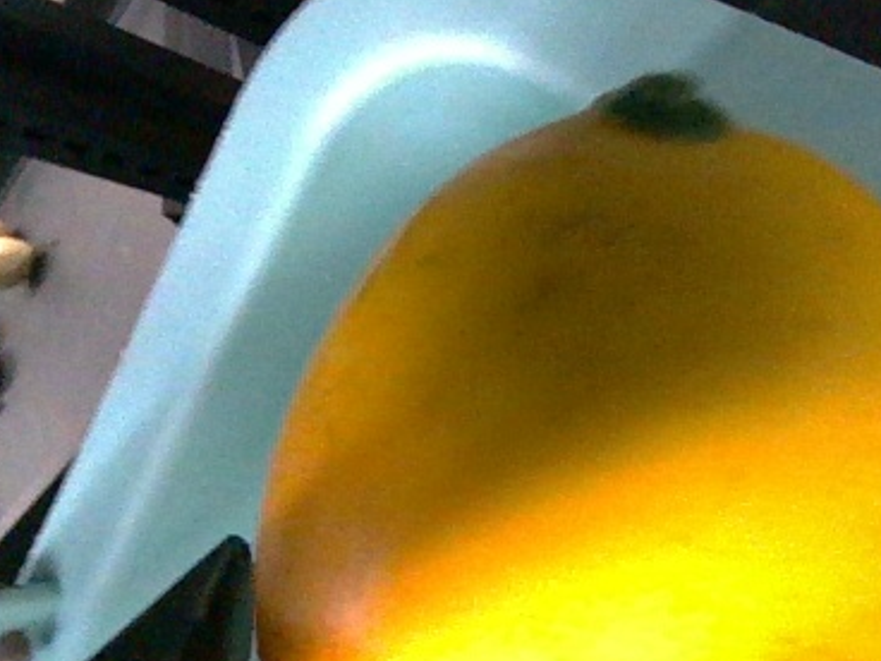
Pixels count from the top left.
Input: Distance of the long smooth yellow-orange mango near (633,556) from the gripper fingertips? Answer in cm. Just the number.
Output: 3.8
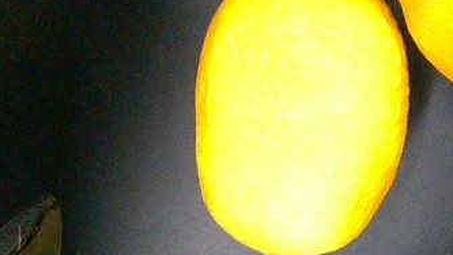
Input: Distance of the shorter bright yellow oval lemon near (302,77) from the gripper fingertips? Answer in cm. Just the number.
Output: 3.4
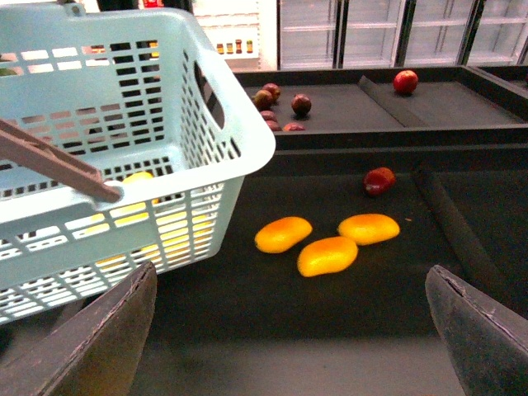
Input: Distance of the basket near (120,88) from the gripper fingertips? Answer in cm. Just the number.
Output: 40.0
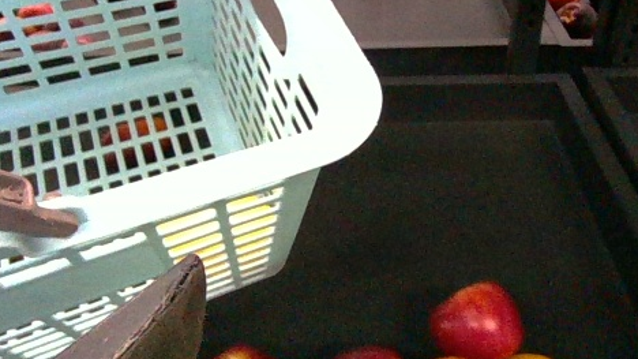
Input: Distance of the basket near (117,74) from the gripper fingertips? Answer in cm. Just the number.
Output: 41.0
